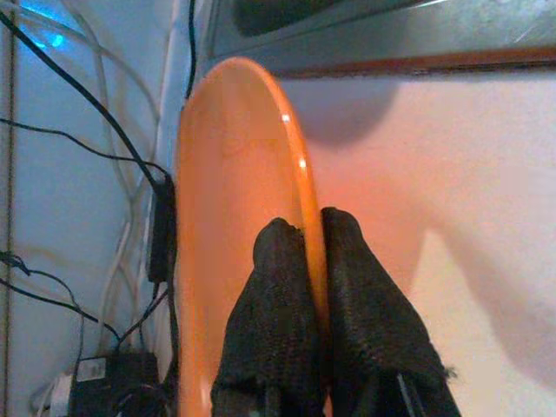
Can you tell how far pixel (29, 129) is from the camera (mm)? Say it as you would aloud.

four hundred one millimetres

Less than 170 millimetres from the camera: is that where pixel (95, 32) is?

nope

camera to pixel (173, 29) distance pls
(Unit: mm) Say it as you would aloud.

four hundred thirty-eight millimetres

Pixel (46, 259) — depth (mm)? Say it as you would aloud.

four hundred sixty-two millimetres

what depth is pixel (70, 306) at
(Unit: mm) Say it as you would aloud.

five hundred millimetres

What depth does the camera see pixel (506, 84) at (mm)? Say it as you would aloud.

one hundred two millimetres

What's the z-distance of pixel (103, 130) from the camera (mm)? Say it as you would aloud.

four hundred thirty-one millimetres

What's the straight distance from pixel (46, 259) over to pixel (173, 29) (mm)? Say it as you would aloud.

three hundred thirty-nine millimetres

